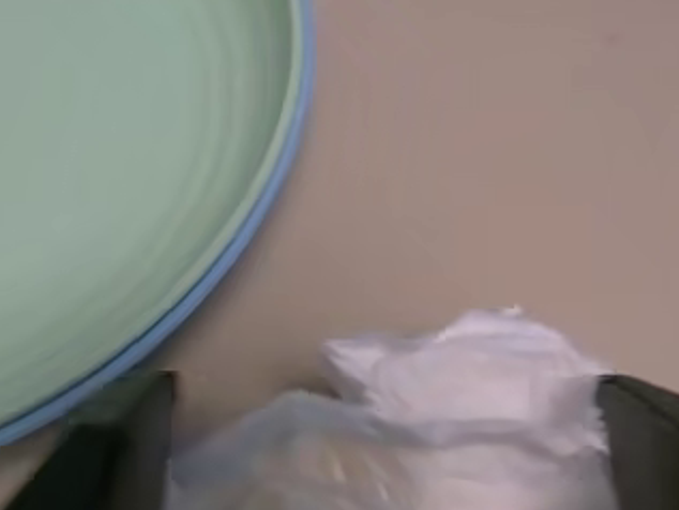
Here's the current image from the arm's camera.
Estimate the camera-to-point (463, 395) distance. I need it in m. around 0.134m
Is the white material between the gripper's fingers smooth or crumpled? It is crumpled.
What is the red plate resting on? The plate is pale green rather than red, and it rests above a blue rim on a brownish surface.
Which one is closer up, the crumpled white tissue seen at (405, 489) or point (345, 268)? the crumpled white tissue seen at (405, 489)
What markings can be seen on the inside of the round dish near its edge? Faint curved rings follow the line of its edge.
